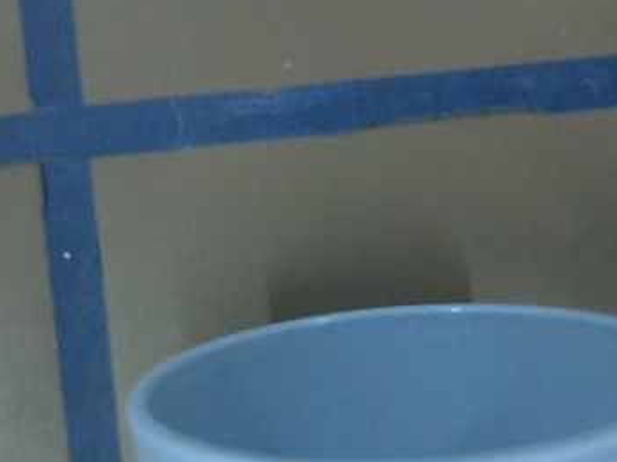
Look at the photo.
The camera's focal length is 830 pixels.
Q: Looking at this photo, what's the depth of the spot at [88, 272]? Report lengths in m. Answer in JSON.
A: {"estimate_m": 0.161}
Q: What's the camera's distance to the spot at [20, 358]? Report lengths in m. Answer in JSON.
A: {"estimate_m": 0.161}
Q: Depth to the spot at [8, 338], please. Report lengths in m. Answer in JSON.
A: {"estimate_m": 0.161}
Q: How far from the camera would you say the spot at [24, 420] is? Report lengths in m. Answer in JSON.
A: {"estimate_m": 0.161}
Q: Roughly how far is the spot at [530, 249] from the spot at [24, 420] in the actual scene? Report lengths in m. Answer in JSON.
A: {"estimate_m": 0.104}
